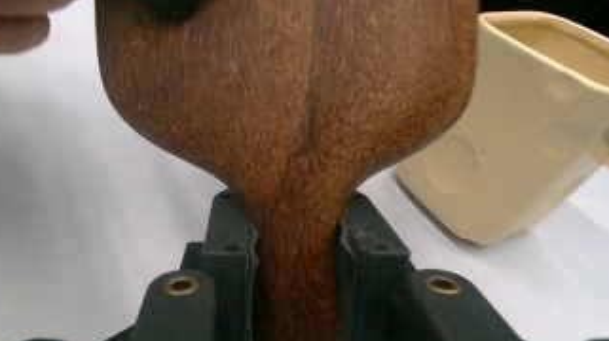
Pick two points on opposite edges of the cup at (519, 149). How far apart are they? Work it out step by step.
True size ≈ 13.4 cm
Edge pixels: (470, 240), (586, 29)
Size in the image = sqrt((586 - 470)^2 + (240 - 29)^2) = 241 px
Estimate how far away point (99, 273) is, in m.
0.190
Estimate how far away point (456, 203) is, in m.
0.235
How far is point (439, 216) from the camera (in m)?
0.249
